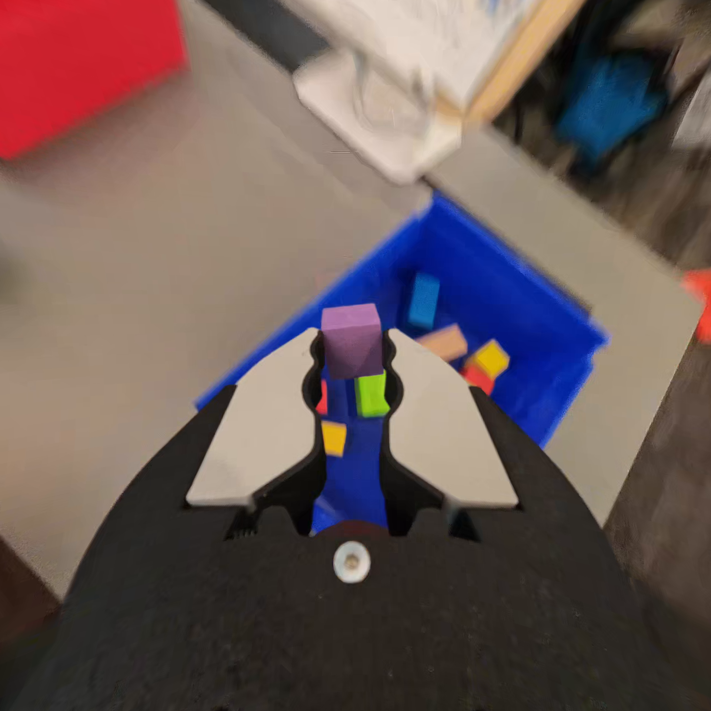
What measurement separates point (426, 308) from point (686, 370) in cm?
160.4

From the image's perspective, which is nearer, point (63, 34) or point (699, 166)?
point (63, 34)

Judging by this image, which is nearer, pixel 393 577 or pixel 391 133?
pixel 393 577

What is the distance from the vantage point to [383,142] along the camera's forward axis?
430mm

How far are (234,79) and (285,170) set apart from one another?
0.566 ft

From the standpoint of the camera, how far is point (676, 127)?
1738 mm

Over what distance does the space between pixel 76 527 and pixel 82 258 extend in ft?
0.86

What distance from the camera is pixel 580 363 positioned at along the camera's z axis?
0.27m

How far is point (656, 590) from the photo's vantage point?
3.251 ft

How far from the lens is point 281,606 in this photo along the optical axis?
0.145ft

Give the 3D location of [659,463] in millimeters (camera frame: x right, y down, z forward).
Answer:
(1137, 403, 1115)

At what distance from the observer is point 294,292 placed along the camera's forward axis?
1.135 ft

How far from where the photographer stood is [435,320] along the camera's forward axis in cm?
36.3

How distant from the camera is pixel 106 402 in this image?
0.28 meters

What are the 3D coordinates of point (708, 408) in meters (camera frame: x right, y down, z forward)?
(1.442, 0.215, 1.217)

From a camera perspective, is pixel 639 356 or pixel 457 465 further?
pixel 639 356

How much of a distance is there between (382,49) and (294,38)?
295mm

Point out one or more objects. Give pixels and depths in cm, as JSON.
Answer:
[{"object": "grey table", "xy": [154, 250], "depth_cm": 33.3}, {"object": "purple block", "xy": [351, 342], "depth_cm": 13.0}]
